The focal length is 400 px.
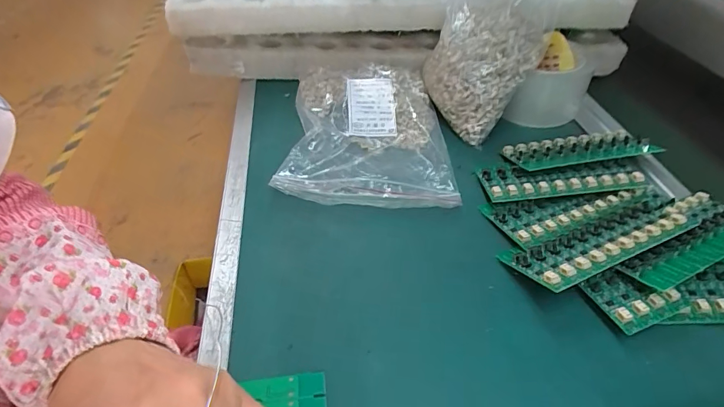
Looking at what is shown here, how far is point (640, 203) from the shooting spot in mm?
344

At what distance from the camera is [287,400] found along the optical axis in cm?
23.0

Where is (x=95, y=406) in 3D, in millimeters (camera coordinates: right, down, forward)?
(-108, 82, 164)

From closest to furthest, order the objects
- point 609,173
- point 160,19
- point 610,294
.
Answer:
point 610,294 < point 609,173 < point 160,19

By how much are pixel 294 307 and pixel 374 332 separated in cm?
5.9

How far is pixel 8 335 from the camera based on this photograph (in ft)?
0.667

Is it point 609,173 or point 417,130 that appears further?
point 417,130

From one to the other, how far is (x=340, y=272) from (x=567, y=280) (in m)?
0.158

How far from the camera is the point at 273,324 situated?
276 millimetres

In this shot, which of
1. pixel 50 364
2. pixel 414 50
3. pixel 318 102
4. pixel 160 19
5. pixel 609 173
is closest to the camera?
pixel 50 364

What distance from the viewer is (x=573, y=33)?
512mm

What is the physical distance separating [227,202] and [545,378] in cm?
27.6

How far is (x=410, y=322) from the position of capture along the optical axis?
0.926 ft

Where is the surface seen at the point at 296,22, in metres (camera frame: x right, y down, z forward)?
(-0.071, -0.196, 0.437)

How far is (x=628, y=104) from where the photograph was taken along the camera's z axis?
0.478 meters

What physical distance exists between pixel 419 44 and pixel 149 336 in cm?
44.9

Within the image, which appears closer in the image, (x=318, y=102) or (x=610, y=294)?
(x=610, y=294)

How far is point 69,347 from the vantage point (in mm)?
195

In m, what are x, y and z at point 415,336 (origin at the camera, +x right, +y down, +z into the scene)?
(0.037, 0.090, 0.274)

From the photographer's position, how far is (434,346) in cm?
26.9

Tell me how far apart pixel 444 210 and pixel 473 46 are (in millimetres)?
172

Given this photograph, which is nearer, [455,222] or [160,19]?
[455,222]

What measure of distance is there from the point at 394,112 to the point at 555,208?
18.7 centimetres
